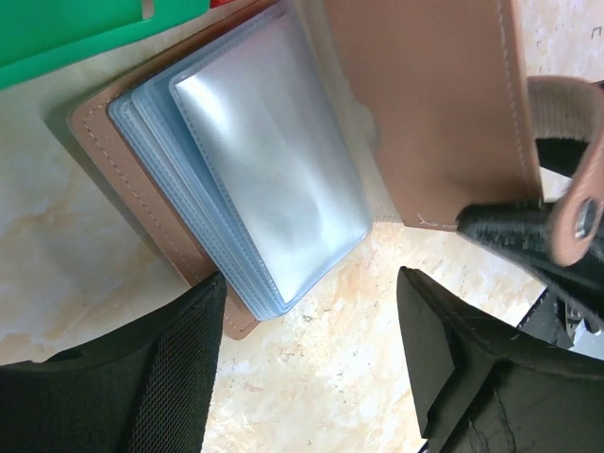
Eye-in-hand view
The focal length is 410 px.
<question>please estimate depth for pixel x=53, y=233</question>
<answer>12.0 cm</answer>
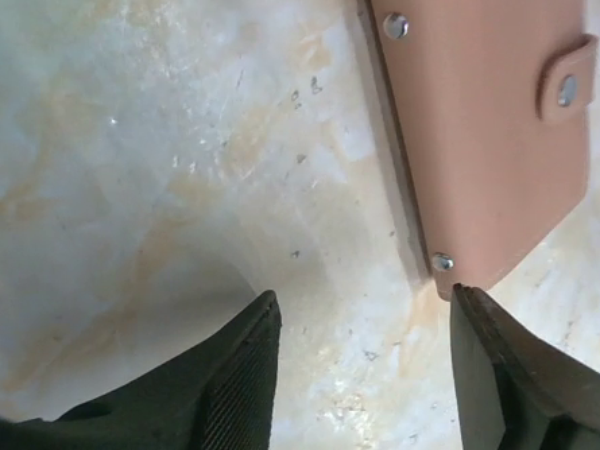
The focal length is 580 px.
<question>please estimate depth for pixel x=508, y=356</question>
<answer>9.8 cm</answer>
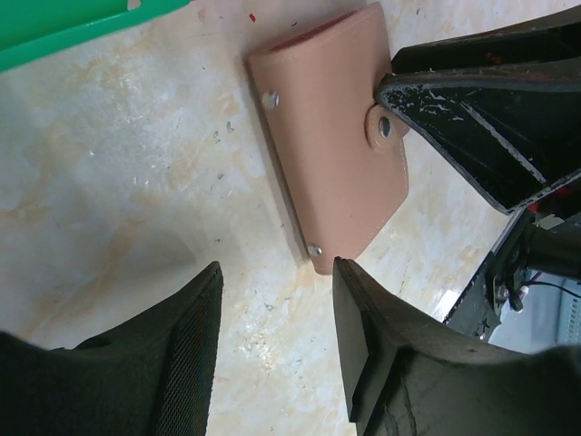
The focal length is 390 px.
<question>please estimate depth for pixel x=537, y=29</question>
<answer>15.9 cm</answer>
